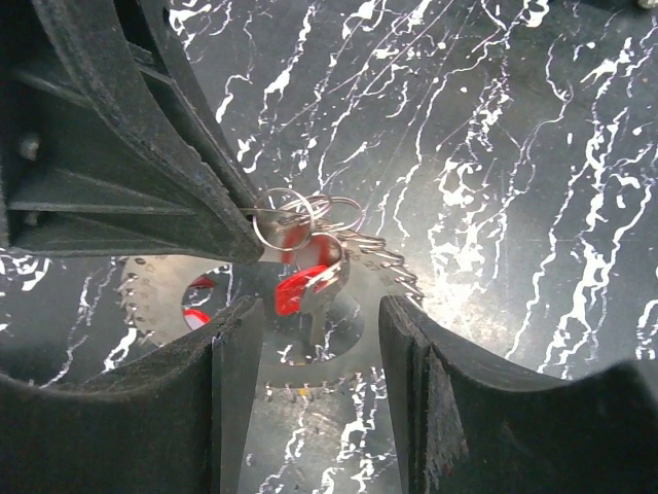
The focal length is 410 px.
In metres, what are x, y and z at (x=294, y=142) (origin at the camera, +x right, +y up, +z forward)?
(-0.032, 0.098, 0.365)

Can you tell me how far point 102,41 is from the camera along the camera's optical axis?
0.255 ft

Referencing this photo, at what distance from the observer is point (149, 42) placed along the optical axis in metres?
0.099

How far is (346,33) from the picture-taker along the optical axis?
14.98 inches

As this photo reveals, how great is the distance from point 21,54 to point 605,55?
0.447 meters

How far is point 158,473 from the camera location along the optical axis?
6.5 cm

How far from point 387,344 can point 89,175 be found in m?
0.112

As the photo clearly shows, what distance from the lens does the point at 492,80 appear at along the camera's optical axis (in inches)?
14.42

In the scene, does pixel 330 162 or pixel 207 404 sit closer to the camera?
pixel 207 404

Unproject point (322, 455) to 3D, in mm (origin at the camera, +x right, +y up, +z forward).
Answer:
(-6, -163, 320)

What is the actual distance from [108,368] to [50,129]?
0.974ft

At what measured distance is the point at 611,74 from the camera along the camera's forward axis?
1.188 ft

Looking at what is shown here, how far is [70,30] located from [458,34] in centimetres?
38.5

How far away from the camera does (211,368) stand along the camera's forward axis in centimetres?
9.3

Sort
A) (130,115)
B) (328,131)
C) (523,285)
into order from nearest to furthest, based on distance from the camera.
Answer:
1. (130,115)
2. (523,285)
3. (328,131)

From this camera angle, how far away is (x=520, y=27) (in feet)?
1.227

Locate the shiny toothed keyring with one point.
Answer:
(396,270)

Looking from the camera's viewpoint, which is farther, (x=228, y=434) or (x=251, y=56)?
(x=251, y=56)
